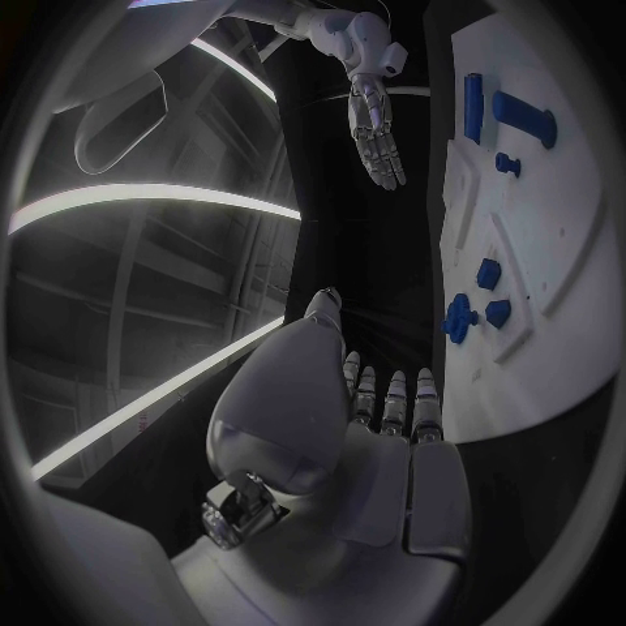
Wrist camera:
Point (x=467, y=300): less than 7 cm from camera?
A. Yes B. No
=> B
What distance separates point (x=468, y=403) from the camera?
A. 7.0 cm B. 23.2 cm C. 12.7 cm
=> C
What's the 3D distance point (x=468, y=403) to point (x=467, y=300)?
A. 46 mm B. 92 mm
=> B
